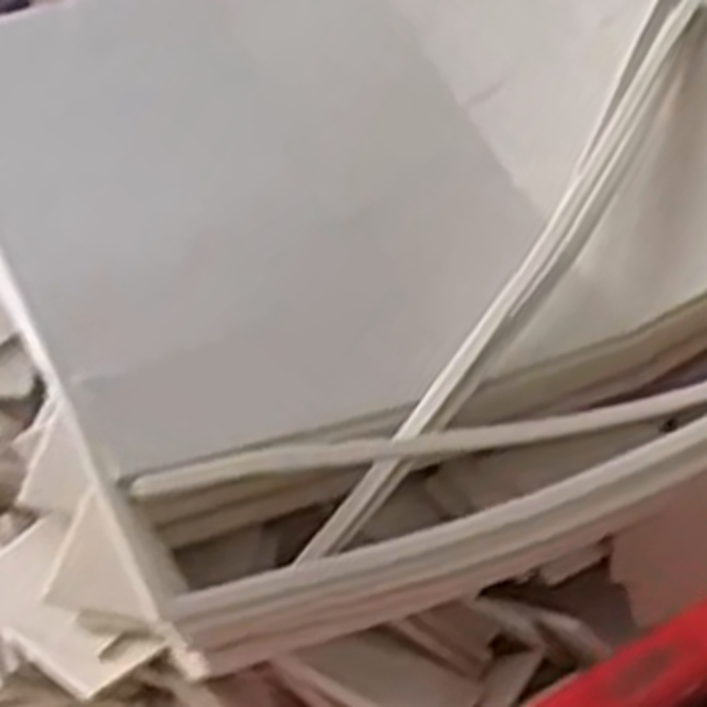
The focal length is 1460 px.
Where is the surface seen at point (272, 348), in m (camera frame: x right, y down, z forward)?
(-0.024, -0.001, 0.447)

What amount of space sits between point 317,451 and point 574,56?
0.18 metres

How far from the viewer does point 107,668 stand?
1.342 feet

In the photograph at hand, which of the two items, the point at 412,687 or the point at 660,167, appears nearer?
the point at 412,687

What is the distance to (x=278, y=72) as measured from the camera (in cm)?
51.3

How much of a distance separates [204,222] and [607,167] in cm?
13.0

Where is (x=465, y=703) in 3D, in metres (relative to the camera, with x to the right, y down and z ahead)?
(0.033, 0.106, 0.435)

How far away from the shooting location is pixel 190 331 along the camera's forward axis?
44.2 centimetres

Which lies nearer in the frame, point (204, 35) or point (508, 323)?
point (508, 323)

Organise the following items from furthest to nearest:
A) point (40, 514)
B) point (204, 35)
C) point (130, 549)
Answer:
point (204, 35), point (40, 514), point (130, 549)

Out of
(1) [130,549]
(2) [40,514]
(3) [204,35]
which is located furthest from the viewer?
(3) [204,35]

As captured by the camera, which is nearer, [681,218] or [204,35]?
[681,218]

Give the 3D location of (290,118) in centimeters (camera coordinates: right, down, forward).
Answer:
(-1.9, -7.5, 49.0)

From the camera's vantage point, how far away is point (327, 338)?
1.487ft

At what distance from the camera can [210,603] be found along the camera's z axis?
385 millimetres

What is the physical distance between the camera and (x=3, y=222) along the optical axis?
480 millimetres

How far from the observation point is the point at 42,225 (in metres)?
0.47

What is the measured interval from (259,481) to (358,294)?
0.07 metres

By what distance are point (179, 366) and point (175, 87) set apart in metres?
0.11

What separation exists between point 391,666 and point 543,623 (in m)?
0.05

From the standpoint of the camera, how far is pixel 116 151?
47.0 cm

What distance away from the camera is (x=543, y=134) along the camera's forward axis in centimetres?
49.4

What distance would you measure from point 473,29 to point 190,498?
212mm
